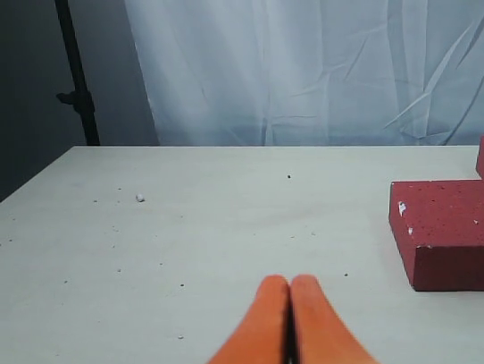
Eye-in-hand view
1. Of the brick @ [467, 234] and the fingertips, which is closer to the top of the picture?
the brick @ [467, 234]
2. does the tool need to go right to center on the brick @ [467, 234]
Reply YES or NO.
YES
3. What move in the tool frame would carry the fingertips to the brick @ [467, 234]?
right: 158 mm, then down: 97 mm, then forward: 247 mm
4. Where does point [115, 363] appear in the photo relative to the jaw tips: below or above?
below
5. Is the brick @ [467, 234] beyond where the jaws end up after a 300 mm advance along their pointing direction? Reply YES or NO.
NO
